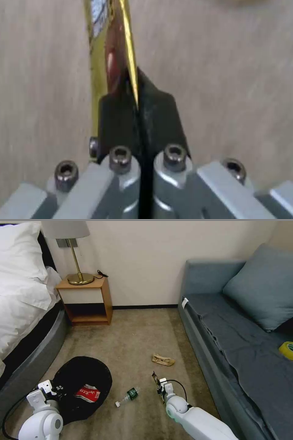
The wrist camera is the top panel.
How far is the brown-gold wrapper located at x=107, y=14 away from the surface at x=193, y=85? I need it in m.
0.140
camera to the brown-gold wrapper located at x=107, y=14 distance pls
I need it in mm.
149
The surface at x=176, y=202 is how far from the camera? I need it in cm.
9.4
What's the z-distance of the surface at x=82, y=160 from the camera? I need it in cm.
22.2
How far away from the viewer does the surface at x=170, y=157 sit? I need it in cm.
9.5
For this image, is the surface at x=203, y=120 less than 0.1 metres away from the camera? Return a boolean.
False
